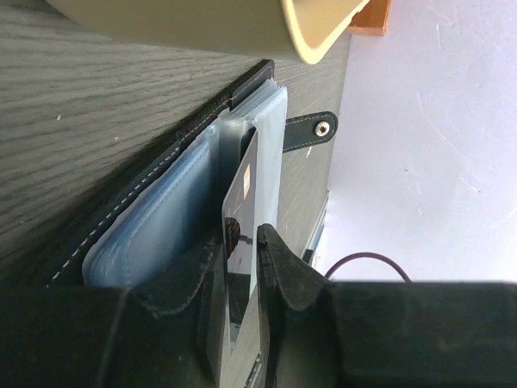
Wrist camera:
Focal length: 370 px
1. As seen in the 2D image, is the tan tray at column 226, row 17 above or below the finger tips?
above
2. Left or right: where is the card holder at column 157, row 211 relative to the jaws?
left
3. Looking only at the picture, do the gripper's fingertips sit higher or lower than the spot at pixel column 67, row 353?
higher
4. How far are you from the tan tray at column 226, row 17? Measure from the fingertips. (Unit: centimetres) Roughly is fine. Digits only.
11
